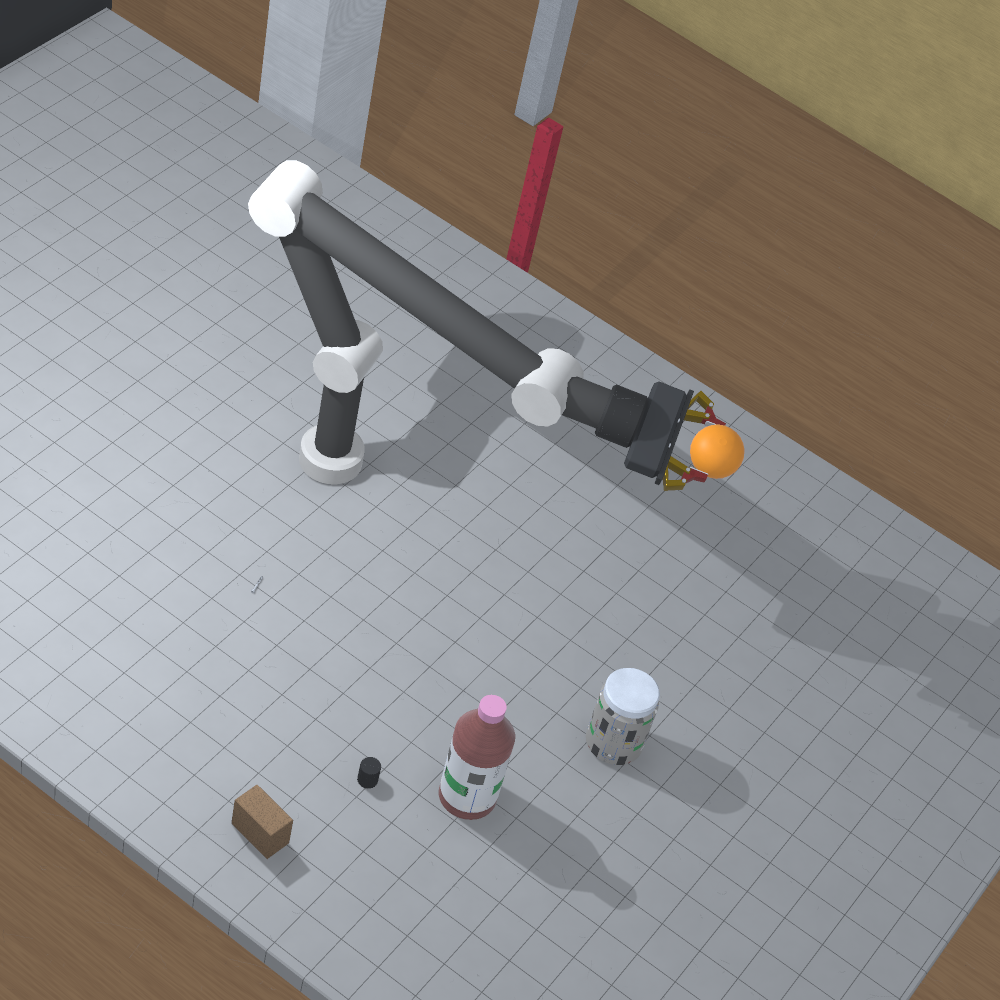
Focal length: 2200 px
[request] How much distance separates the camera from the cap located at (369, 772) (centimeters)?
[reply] 251 cm
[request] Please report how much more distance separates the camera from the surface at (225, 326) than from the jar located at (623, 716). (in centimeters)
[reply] 44 cm
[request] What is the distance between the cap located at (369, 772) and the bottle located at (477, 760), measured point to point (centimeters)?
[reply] 15 cm
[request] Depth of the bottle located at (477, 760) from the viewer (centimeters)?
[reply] 244 cm
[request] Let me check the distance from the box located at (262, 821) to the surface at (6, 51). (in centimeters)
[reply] 139 cm
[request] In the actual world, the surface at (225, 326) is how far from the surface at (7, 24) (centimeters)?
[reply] 62 cm
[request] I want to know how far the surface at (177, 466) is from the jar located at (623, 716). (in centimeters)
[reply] 68 cm
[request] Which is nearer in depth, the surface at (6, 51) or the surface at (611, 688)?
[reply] The surface at (611, 688)
